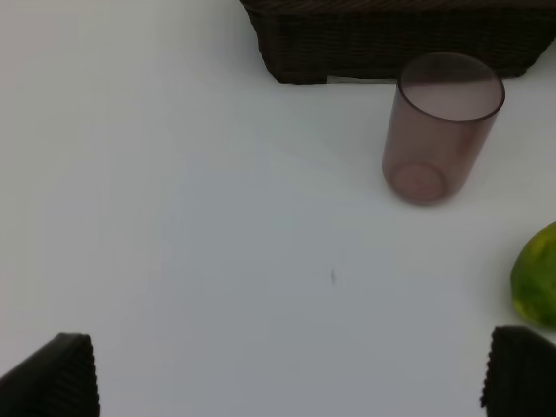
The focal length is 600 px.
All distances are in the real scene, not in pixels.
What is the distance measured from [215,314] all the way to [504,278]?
194mm

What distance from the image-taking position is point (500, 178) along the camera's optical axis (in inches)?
18.19

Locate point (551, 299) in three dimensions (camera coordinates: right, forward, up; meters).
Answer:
(0.155, 0.346, -0.052)

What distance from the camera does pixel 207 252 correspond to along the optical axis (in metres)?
0.41

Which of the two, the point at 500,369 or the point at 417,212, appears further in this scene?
the point at 417,212

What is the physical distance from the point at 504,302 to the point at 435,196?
0.09 metres

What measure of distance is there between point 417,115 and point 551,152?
0.550 ft

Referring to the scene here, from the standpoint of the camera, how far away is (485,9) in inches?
17.12

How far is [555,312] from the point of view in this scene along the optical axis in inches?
13.68

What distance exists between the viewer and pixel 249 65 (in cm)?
54.1

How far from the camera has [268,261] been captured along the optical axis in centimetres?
41.0

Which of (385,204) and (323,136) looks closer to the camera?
(385,204)

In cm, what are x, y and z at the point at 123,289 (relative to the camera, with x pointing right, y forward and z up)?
(-10.1, 39.3, -5.3)

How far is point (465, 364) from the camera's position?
36.8cm

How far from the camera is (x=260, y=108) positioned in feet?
1.66

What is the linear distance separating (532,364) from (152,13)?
1.815 ft

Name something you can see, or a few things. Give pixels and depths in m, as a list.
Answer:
- cup [442,126]: 0.370 m

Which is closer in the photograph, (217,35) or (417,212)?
(417,212)
